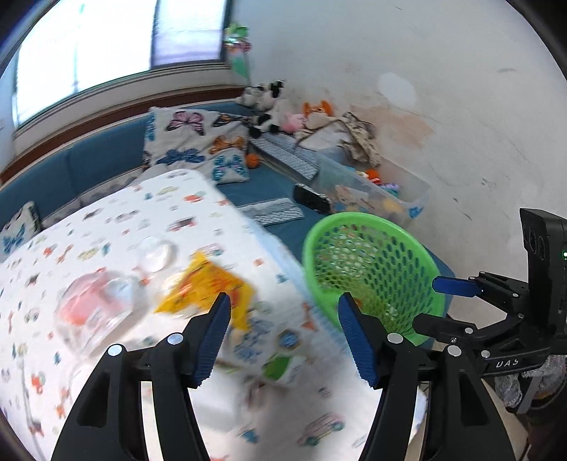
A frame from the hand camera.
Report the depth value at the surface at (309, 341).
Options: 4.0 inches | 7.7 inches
7.7 inches
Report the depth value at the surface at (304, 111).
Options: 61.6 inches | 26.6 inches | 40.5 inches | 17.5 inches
40.5 inches
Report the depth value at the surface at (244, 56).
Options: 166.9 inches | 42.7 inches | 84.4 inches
42.7 inches
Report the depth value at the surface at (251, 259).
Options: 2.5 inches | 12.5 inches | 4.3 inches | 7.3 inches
12.5 inches
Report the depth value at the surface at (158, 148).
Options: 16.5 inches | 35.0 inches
35.0 inches
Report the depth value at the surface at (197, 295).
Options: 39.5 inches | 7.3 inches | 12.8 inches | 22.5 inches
7.3 inches
